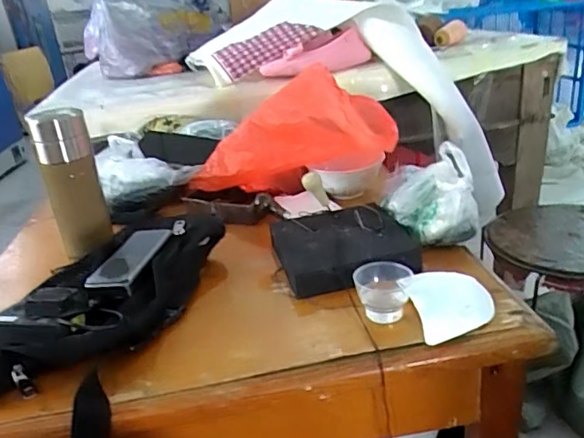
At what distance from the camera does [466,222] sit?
599 mm

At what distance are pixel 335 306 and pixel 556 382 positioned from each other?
757 mm

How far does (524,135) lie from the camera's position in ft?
3.669

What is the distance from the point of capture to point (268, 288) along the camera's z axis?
23.09 inches

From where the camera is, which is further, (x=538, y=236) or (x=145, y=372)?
(x=538, y=236)

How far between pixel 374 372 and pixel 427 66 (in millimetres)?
677

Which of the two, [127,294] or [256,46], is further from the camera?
[256,46]

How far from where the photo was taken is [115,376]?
0.467 metres

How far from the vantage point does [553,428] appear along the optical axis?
104.1 cm

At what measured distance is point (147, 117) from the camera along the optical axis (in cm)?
94.8

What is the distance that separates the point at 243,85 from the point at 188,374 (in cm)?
63.3

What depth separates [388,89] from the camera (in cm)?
100.4

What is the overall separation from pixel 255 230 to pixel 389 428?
325 millimetres

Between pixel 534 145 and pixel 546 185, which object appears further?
pixel 546 185

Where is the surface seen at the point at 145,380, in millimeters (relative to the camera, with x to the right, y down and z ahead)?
(-130, 143, 463)

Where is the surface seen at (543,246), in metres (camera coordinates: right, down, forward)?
(0.432, 0.047, 0.887)

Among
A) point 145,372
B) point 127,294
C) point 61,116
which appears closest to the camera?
point 145,372

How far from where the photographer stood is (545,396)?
3.485 feet

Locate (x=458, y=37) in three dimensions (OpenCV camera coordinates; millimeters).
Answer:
(377, -409, 1168)

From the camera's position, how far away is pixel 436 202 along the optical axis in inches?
23.80

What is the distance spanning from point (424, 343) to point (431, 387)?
0.047 meters

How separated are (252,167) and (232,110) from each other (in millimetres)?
261

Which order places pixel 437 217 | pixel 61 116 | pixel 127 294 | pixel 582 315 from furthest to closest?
pixel 582 315
pixel 61 116
pixel 437 217
pixel 127 294
